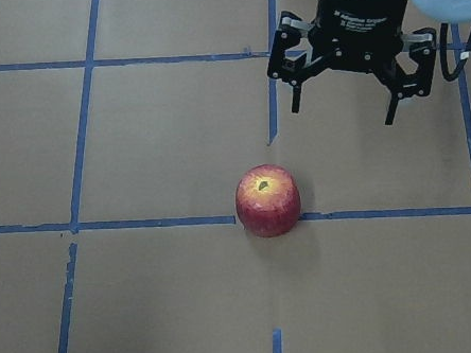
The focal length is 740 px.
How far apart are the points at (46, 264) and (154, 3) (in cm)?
40.3
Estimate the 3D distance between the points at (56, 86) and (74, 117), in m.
0.061
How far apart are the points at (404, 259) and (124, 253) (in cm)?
32.7
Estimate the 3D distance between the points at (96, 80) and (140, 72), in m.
0.060
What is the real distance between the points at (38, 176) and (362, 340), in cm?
44.7
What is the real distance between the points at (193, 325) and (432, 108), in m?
0.407
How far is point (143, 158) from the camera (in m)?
0.933
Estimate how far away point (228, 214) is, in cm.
89.0
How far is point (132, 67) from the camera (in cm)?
98.8
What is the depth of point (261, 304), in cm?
84.0
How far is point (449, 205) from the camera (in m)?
0.875
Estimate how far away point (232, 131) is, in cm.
94.1
